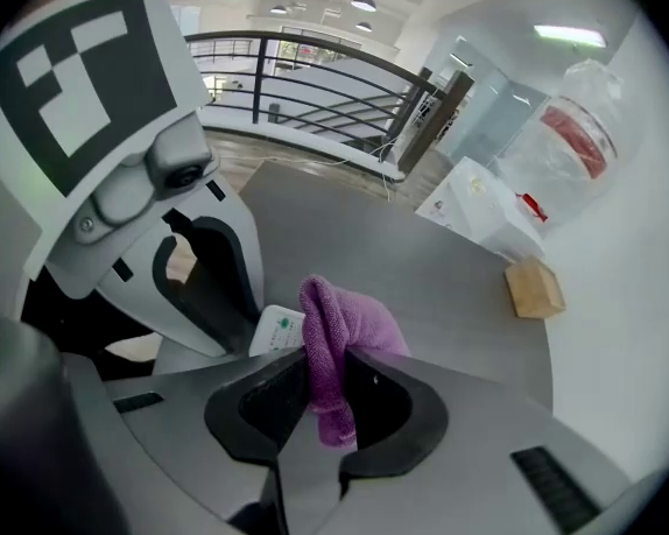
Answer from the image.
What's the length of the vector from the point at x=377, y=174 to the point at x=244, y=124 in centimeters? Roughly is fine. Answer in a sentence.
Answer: The direct distance between the point at x=377, y=174 and the point at x=244, y=124 works out to 164 centimeters.
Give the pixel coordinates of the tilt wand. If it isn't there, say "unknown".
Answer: unknown
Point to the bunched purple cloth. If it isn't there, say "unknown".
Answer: x=344, y=331
